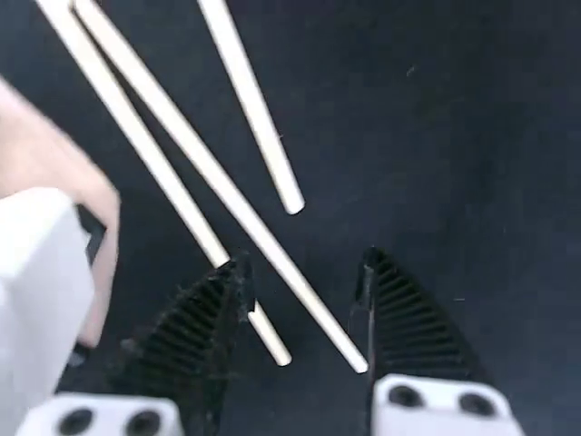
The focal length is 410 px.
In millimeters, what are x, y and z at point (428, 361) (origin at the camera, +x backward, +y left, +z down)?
(-88, -30, 32)

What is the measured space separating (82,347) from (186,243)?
6.8cm

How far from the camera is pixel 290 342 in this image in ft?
0.633

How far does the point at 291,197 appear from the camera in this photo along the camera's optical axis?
159 mm

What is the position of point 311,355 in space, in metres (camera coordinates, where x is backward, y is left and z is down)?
(-0.198, -0.013, 0.069)

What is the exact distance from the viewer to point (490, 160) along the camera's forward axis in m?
0.162

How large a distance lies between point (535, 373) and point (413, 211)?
5.16 inches

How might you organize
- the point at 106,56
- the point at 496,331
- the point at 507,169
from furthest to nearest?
1. the point at 496,331
2. the point at 507,169
3. the point at 106,56

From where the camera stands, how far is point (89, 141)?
0.465 ft

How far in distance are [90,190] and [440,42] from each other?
0.435 feet

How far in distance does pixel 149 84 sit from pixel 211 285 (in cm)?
7.0

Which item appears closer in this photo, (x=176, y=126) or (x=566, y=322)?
(x=176, y=126)

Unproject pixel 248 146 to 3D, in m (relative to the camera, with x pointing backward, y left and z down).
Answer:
(-0.148, 0.013, -0.024)

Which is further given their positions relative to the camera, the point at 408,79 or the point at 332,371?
the point at 332,371

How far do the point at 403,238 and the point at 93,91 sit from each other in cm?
12.8

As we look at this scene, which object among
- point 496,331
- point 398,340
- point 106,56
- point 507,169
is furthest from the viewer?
point 496,331

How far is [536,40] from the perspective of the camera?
0.143m

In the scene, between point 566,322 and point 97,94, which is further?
point 566,322

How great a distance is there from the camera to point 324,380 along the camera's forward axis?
207 mm

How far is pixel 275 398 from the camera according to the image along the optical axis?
20.8 cm

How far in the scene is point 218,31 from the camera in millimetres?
130

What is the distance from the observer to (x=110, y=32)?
127 millimetres

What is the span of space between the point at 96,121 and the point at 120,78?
1.7 cm
